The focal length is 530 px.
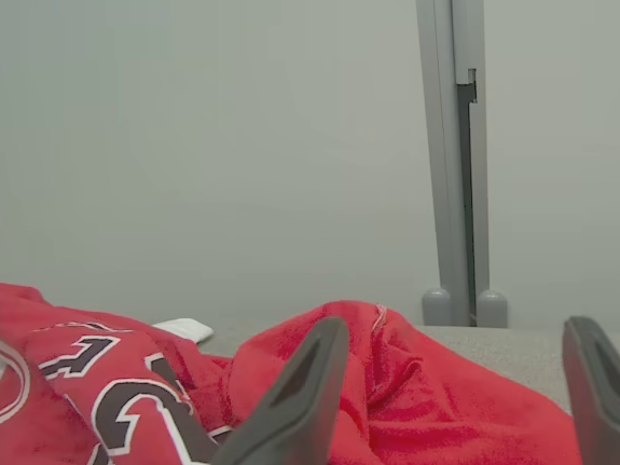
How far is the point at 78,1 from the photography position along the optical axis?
2.335 feet

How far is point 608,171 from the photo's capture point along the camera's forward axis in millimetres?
524

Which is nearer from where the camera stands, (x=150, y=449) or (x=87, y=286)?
(x=150, y=449)

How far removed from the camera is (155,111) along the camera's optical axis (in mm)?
723

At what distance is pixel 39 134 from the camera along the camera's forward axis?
80.3 centimetres

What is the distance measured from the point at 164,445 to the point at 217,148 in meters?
0.545

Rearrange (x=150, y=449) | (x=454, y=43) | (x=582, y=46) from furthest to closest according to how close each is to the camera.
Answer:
(x=454, y=43)
(x=582, y=46)
(x=150, y=449)

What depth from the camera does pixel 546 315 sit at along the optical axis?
1.997 feet

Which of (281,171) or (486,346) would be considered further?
(281,171)

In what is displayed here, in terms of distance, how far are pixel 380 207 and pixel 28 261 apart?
0.554 metres

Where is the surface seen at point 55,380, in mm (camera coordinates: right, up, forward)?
(-104, -62, 246)

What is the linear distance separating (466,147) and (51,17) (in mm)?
512

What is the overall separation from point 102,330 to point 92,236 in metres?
0.602

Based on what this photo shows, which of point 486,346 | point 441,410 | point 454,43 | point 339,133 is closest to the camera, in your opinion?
point 441,410

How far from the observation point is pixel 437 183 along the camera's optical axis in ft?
2.020

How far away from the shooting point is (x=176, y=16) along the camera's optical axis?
66.9 centimetres

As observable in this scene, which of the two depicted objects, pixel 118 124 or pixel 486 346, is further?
pixel 118 124

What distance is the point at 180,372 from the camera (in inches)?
10.44

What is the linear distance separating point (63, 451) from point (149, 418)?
88mm

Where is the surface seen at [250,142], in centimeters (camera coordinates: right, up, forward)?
(-6.7, 10.5, 68.8)

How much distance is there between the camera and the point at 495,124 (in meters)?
0.562

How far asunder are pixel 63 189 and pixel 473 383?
0.729 metres

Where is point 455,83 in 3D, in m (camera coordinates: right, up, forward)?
(0.155, 0.162, 0.575)
